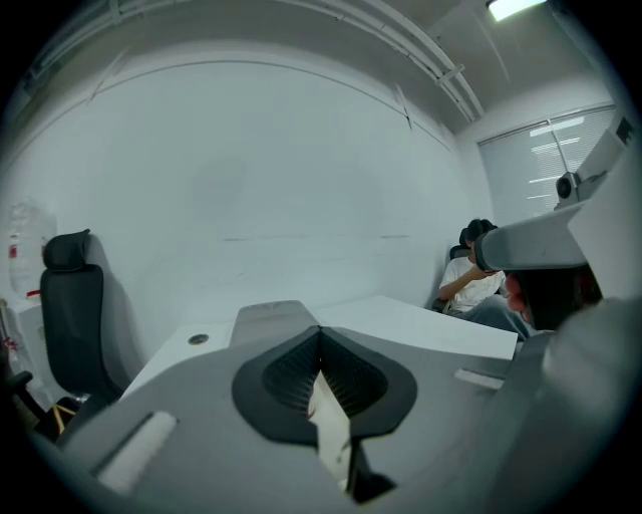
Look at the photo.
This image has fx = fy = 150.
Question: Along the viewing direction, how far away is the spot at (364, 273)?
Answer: About 72.2 centimeters

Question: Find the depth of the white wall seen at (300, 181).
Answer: About 59.9 centimeters

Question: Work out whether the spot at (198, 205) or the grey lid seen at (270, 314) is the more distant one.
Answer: The spot at (198, 205)

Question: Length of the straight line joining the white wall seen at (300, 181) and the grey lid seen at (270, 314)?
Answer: About 52.3 centimeters

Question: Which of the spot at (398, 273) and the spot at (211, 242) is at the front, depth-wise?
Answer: The spot at (211, 242)

